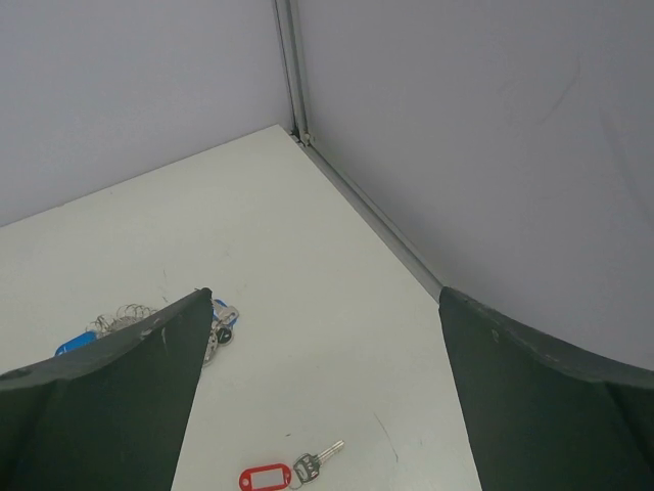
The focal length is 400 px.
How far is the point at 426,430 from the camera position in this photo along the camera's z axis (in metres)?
0.382

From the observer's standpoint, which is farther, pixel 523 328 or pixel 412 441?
pixel 412 441

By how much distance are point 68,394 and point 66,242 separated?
63.0 cm

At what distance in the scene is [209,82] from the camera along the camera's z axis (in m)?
0.644

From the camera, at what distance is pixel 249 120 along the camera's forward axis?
72.2 centimetres

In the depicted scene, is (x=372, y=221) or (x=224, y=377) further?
(x=372, y=221)

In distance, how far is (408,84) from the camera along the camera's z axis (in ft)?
1.461

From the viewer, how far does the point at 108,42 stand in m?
0.543

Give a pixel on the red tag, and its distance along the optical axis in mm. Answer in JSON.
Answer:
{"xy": [268, 477], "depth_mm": 367}

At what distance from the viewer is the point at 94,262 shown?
1.849 ft

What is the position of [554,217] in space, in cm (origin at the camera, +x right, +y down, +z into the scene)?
(19.7, -2.9, 34.4)

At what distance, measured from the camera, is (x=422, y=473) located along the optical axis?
0.359 metres

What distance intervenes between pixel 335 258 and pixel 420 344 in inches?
6.24

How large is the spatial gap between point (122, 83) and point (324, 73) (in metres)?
0.301

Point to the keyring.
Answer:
[124,312]

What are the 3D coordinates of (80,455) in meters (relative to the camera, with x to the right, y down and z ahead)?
(-0.045, 0.037, 0.072)

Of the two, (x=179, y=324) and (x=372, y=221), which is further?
(x=372, y=221)

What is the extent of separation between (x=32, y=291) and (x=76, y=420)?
0.591 meters

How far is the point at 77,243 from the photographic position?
589 millimetres
